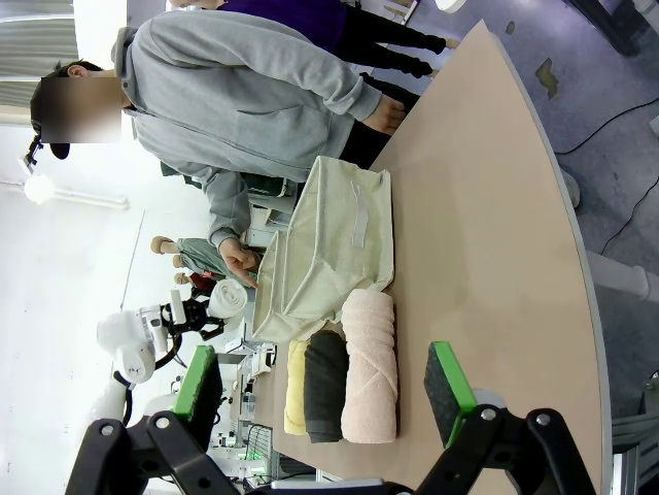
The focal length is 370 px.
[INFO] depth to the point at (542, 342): 29 cm
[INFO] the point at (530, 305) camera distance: 31 cm
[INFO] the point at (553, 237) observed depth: 30 cm
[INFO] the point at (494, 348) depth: 35 cm
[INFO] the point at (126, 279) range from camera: 436 cm
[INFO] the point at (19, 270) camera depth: 370 cm
